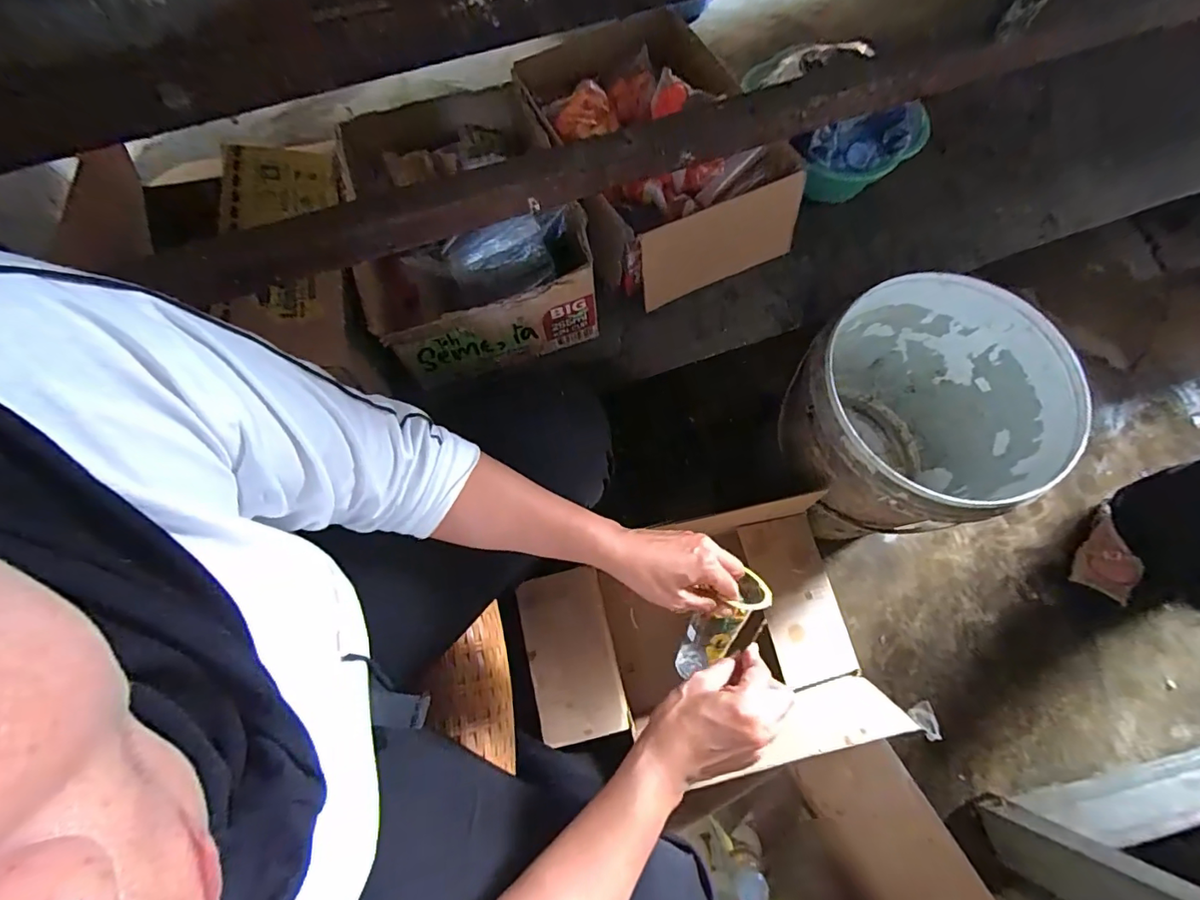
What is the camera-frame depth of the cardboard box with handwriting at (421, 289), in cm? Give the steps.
Opposite edges: (427, 99), (491, 370)
Actual span parallel to the image plane ≈ 34.9 cm
Apparent span = √((491 - 427)² + (370 - 99)²) = 278 px
Focal length ≈ 510 px
Distance = focal length × actual span / apparent span = 510 × 34.9 / 278 = 64.0 cm
